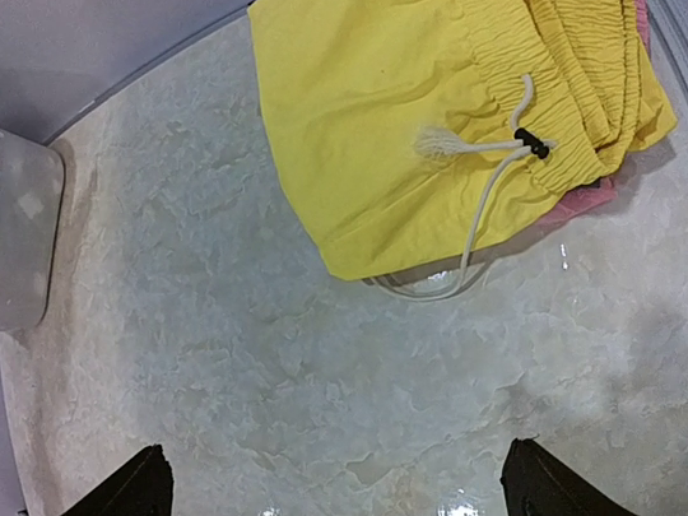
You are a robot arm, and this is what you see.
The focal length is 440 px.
Assuming the fingertips can cover 48cm in a straight line, is the yellow garment at pixel [389, 41] too far for them to reach?

No

Which sideways direction, as seen in the image, moves the gripper toward the white drawstring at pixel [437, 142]?

Right

quick one: in the image, would the yellow garment at pixel [389, 41] go down or up to get to the white drawstring?

Down

